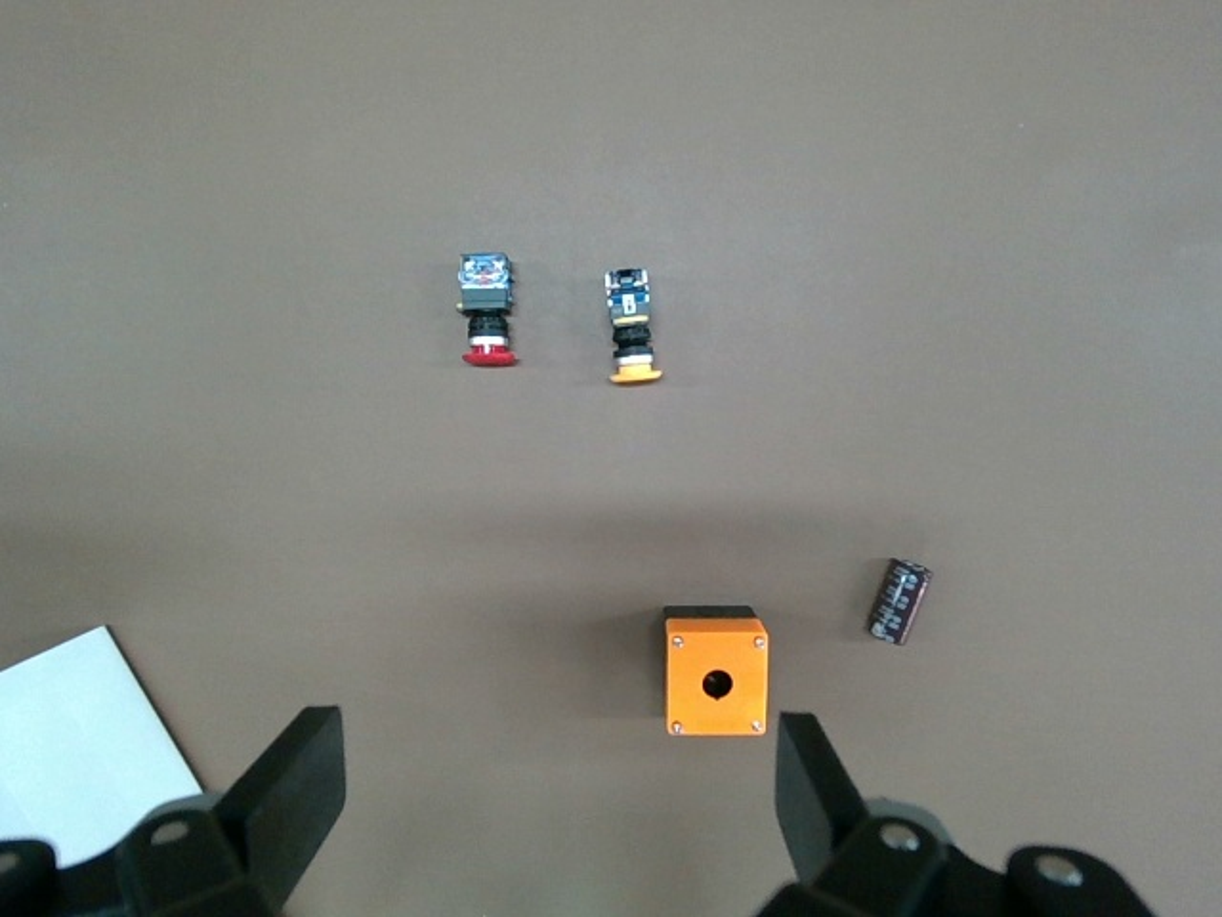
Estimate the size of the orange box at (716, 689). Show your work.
Real size ≈ 9.4 cm
Edges: (716, 606), (716, 734)
Size in pixels = 734 − 606 = 128 px
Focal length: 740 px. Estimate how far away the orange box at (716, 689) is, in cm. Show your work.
Depth = focal length × real size / size in pixels = 740 × 9.4 / 128 = 54.3 cm
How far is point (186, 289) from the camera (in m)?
0.56
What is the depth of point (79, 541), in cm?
58.8
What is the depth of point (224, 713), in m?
0.61
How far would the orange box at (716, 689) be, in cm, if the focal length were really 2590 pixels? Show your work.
Depth = focal length × real size / size in pixels = 2590 × 9.4 / 128 = 190.2 cm
